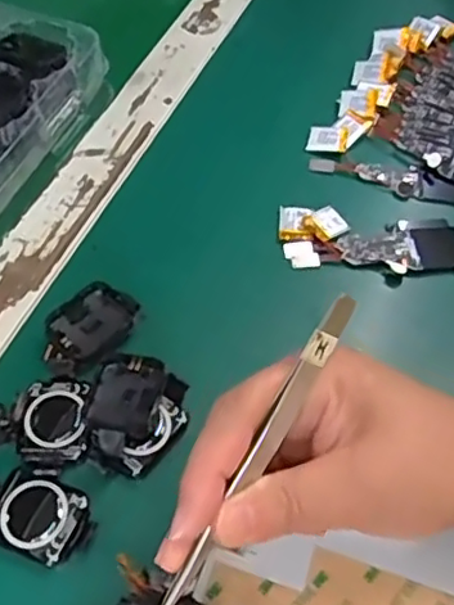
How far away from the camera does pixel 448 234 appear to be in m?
0.414

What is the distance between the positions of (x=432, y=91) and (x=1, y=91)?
0.914ft

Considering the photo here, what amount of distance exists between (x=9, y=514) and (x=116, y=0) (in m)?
0.457

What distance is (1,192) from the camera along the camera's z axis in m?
0.416

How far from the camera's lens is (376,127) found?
18.07 inches

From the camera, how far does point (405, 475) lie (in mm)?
239

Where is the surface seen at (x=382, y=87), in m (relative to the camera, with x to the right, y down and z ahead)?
(0.103, -0.143, 0.465)

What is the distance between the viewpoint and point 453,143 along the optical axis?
441 millimetres

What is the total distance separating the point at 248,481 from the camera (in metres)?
0.242

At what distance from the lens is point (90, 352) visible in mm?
356

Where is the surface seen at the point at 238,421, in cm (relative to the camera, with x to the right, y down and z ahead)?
(0.4, 3.8, 23.4)

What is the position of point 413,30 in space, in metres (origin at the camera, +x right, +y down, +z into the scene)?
(0.134, -0.197, 0.502)

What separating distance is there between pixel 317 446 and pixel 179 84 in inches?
12.17

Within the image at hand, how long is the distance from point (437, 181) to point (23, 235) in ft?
0.831

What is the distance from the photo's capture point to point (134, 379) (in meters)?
0.351

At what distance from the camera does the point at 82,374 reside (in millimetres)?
355
